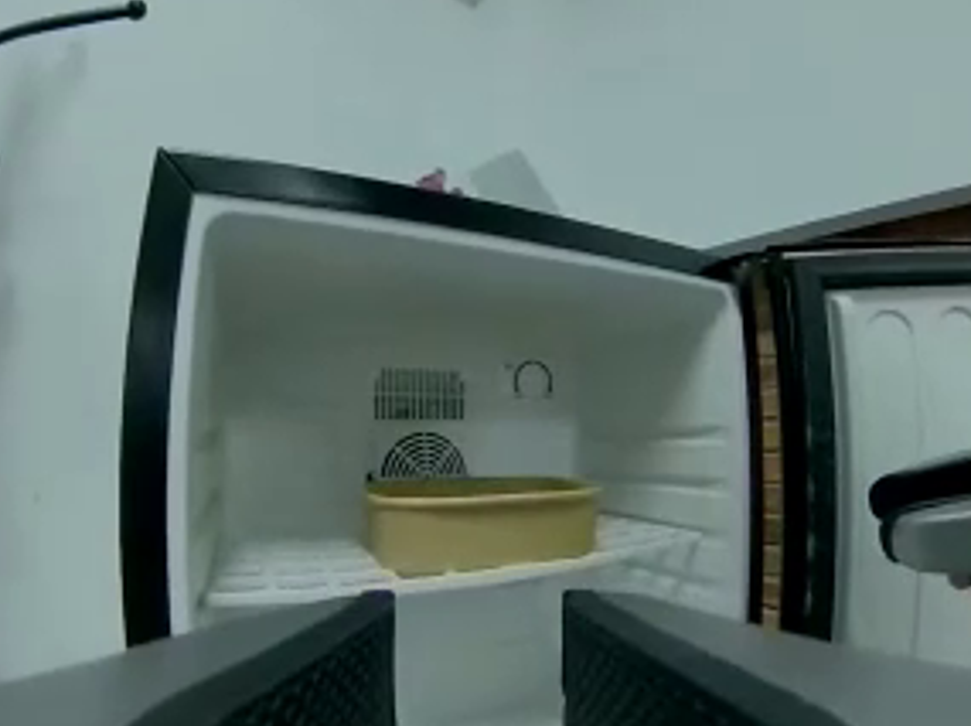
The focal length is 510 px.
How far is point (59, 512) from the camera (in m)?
0.48
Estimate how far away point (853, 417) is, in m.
0.31
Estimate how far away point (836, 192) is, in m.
0.68
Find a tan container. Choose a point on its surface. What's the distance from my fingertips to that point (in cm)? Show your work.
Where the fingertips would meet: pixel (515, 589), depth ≈ 11.0 cm
Tan container: pixel (427, 526), depth ≈ 29.9 cm
Ahead = object depth - fingertip depth = 29.9 - 11.0 = 18.9 cm
Right of the fingertips ≈ -4.0 cm
Down from the fingertips ≈ 5.1 cm
Straight-line distance = √(ahead² + right² + down²) = √(18.9² + (-4.0)² + 5.1²) = 20.0 cm
